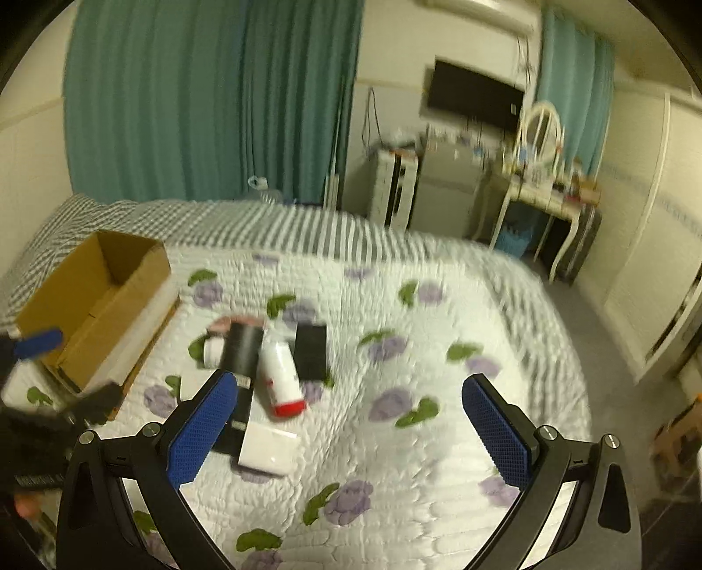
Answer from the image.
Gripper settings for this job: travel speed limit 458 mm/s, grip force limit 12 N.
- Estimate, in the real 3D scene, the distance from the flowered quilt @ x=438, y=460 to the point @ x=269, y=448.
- About 0.5 ft.
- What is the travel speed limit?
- 458 mm/s
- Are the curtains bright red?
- No, they're teal.
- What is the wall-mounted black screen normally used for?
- It is normally used for watching shows and videos.
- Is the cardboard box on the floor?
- No, the cardboard box is on the bed.
